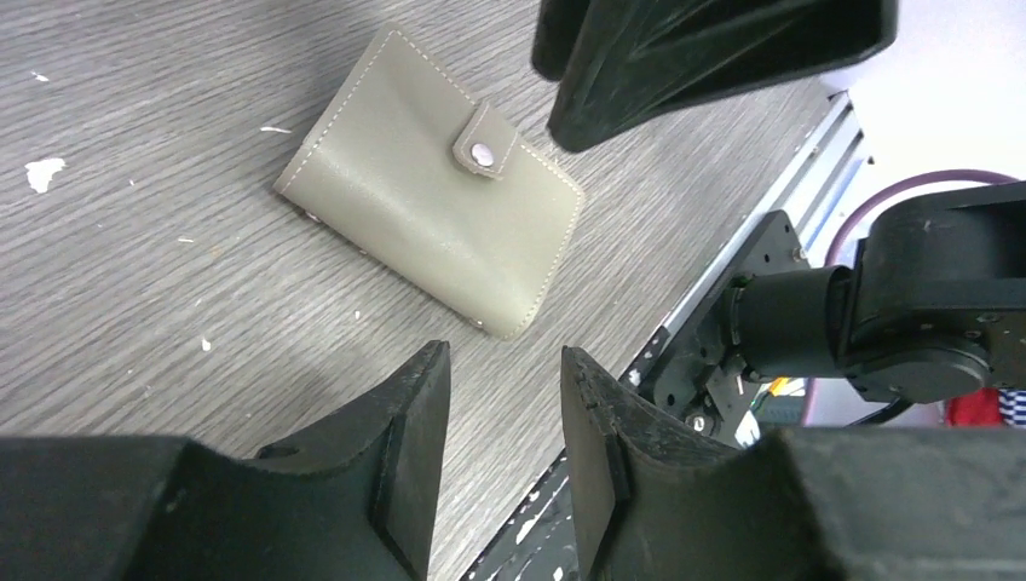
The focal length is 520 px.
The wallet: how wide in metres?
0.102 m
